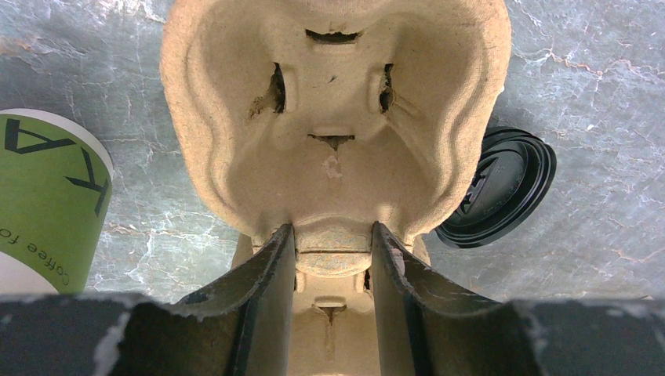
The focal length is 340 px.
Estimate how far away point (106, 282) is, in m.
0.228
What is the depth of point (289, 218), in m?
0.141
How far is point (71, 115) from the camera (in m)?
0.164
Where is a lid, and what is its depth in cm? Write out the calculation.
Pixel: (514, 178)
Edge pixels: (472, 247), (530, 134)
Span in the image = sqrt((530 - 472)**2 + (247 - 134)**2) = 127 px
Real span ~ 9.2 cm
Depth = focal length * real span / span in the image = 340 * 9.2 / 127 = 24.6 cm
